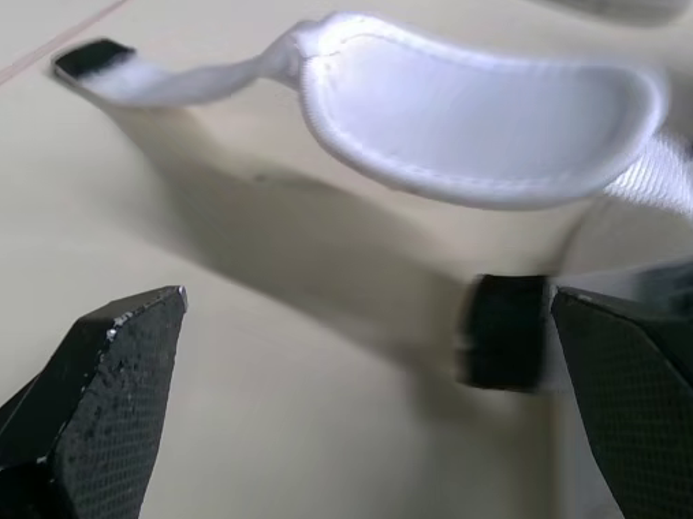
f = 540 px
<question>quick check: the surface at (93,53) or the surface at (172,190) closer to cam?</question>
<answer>surface at (172,190)</answer>
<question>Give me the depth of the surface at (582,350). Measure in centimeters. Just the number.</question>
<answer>9.0</answer>
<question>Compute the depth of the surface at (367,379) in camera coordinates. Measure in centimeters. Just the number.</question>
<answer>12.4</answer>
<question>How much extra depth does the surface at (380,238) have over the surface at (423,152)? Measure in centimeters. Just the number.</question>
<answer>4.1</answer>
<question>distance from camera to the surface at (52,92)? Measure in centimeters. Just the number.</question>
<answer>18.7</answer>
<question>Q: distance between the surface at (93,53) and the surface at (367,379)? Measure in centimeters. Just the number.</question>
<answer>16.2</answer>
